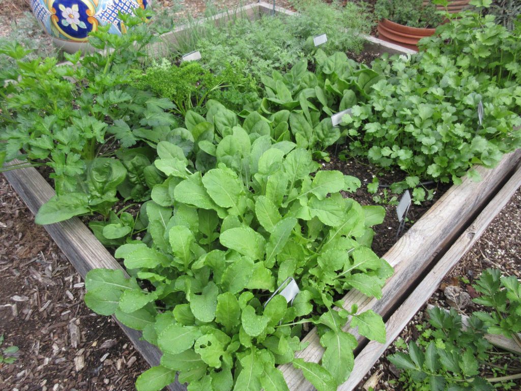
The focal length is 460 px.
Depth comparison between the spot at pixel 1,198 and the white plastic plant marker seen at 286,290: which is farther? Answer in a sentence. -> The spot at pixel 1,198 is further.
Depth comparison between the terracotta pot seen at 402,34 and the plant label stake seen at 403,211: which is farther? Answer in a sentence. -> The terracotta pot is further.
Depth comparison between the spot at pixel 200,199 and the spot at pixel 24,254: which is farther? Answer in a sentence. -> The spot at pixel 24,254 is further.
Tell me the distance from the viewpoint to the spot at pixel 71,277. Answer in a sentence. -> Its depth is about 1.36 m.
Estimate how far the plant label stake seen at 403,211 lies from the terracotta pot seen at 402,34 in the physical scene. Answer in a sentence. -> It's about 1.38 m.
